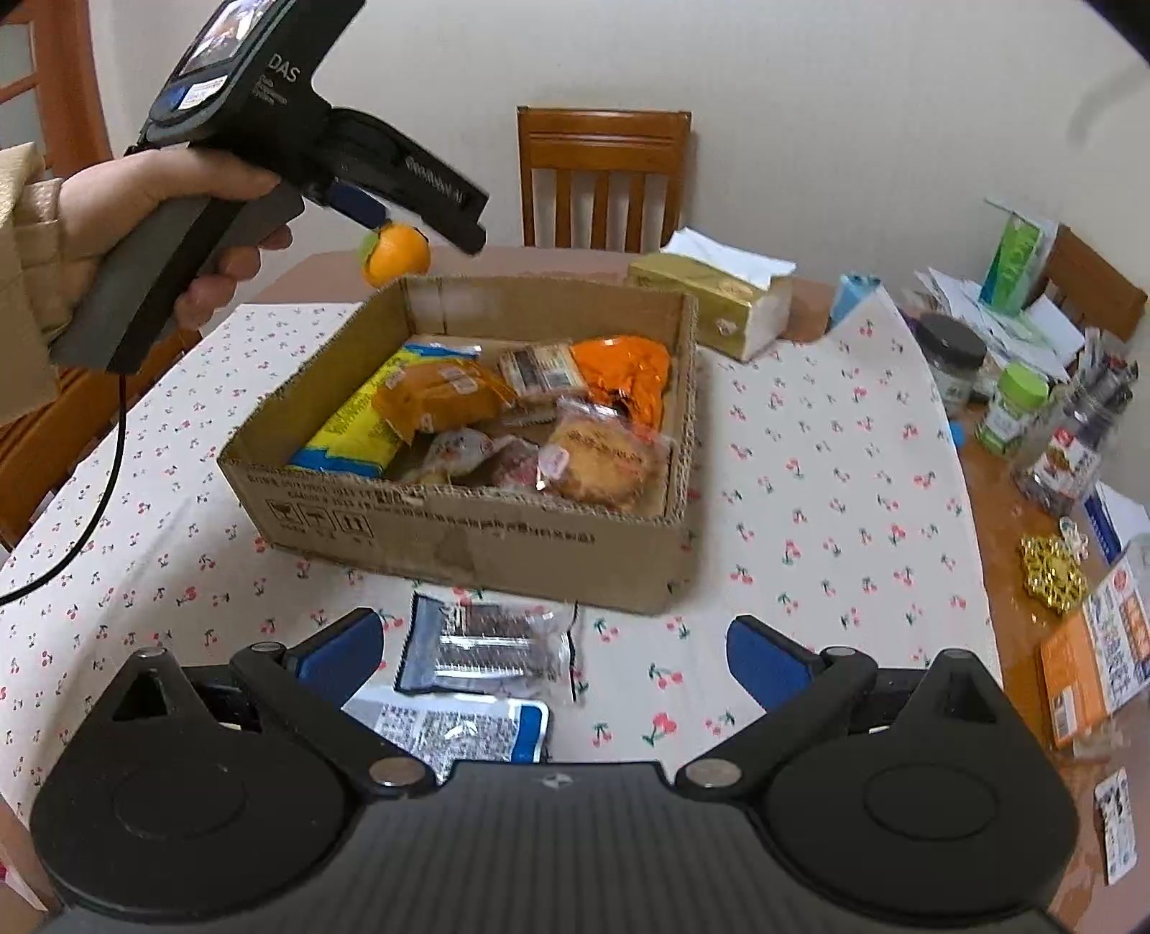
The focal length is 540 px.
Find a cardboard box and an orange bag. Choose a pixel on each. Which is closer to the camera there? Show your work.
Cardboard box: at (540, 546), depth: about 24.7 cm
Orange bag: at (624, 371), depth: about 37.0 cm
Compare the depths: 24.7 < 37.0
Closer to the camera: cardboard box
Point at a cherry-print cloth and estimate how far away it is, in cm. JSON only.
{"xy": [832, 514], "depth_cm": 32.1}
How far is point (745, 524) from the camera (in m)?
0.32
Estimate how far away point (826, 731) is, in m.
0.07
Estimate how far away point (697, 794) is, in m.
0.05
